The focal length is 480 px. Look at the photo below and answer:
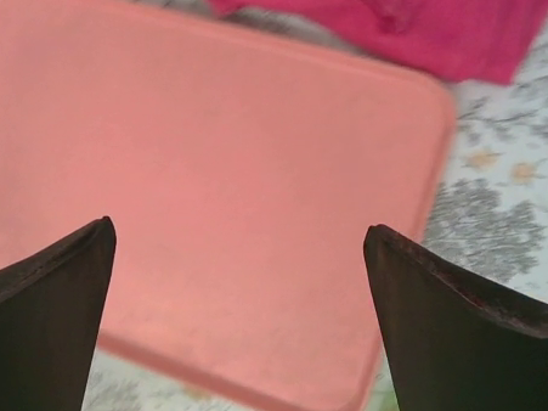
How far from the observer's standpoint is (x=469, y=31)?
30.8 centimetres

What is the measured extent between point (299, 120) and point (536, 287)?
0.200 meters

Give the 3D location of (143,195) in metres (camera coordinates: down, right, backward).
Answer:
(-0.008, -0.102, -0.370)

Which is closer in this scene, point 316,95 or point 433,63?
point 433,63

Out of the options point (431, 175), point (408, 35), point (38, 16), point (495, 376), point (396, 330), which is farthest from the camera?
point (38, 16)

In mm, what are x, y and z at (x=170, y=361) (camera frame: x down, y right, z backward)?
(123, -82, -383)

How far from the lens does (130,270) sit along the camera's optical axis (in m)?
0.379

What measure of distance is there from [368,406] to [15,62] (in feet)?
1.270

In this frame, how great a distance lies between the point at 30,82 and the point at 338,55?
0.246m

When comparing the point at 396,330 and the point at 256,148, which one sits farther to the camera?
the point at 256,148

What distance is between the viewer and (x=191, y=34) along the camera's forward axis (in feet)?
1.146

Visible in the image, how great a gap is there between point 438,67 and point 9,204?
1.146 ft

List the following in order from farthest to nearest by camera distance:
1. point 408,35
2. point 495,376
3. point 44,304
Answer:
point 408,35 → point 44,304 → point 495,376

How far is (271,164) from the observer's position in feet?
1.159

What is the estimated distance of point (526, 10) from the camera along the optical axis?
0.308 metres

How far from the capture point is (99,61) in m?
0.362

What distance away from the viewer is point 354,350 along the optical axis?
362mm

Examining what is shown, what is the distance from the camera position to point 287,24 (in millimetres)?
340

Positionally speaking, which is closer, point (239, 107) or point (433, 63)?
point (433, 63)

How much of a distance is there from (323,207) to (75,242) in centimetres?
24.9

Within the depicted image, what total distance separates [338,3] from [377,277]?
0.226 metres

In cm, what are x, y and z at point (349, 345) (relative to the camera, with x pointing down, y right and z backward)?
(10.2, 5.5, -36.2)

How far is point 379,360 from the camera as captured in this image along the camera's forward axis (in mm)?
354
